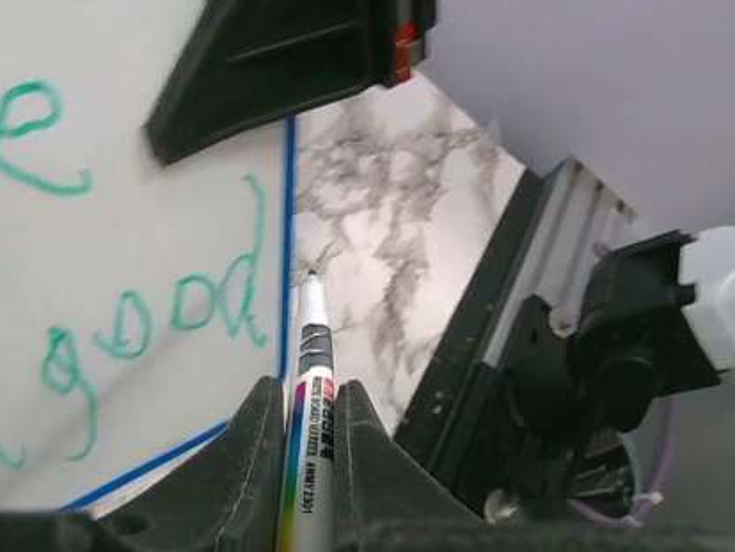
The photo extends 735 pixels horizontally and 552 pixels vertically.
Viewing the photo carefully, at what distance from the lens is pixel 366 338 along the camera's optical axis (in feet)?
1.429

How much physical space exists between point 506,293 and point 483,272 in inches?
0.97

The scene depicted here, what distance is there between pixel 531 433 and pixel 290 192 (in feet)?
0.858

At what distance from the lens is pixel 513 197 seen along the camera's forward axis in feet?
2.059

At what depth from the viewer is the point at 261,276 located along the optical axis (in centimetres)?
28.7

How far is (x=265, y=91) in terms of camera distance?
0.775 feet

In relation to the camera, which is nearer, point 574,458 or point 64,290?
point 64,290

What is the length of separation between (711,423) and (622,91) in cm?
30.0

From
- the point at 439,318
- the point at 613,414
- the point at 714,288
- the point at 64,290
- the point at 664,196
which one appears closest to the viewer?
the point at 64,290

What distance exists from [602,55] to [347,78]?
1.455 feet

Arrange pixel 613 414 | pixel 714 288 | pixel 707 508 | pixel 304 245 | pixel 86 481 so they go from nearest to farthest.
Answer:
pixel 86 481 < pixel 714 288 < pixel 613 414 < pixel 304 245 < pixel 707 508

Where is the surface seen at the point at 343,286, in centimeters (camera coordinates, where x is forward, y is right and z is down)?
(44.8, -1.6, 0.7)

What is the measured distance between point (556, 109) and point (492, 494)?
39.4 centimetres

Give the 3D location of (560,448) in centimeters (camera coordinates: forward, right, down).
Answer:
(44.9, 12.4, 11.2)

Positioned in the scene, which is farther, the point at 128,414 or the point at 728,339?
the point at 728,339

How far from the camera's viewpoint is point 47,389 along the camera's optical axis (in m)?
0.235

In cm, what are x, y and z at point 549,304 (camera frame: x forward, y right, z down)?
(54.7, 14.2, 2.3)

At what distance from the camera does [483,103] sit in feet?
2.265

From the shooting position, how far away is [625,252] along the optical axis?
0.417 m

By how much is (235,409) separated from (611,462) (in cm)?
31.0

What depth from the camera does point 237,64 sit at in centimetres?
22.3

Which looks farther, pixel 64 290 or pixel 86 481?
pixel 86 481

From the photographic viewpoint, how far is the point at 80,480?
0.866 feet
